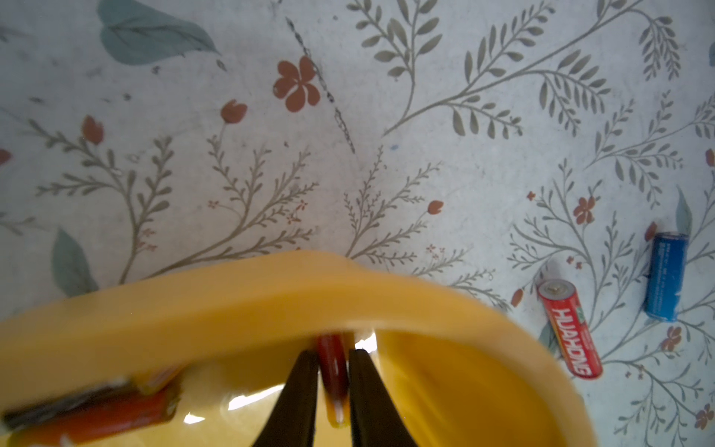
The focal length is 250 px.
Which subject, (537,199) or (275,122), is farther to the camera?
(537,199)

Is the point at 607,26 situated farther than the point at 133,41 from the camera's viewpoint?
Yes

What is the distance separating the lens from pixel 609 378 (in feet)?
0.452

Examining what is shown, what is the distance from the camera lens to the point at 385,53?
9.1 cm

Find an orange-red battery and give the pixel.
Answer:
[336, 382]

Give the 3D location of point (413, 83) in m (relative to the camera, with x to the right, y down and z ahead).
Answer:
(0.027, -0.049, 0.095)

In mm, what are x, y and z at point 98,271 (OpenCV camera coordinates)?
(-83, 16, 86)

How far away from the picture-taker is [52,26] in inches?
2.97

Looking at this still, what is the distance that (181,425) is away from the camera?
0.093 m

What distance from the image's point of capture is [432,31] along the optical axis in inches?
3.69

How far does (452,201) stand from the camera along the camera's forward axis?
105 mm

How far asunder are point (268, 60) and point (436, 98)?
0.206 ft

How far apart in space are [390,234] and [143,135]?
0.305 feet

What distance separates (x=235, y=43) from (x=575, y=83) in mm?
138

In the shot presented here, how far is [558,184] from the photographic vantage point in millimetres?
113

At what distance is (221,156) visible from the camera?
8.9 centimetres

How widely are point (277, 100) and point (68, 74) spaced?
64 millimetres

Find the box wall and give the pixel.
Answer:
[231, 298]
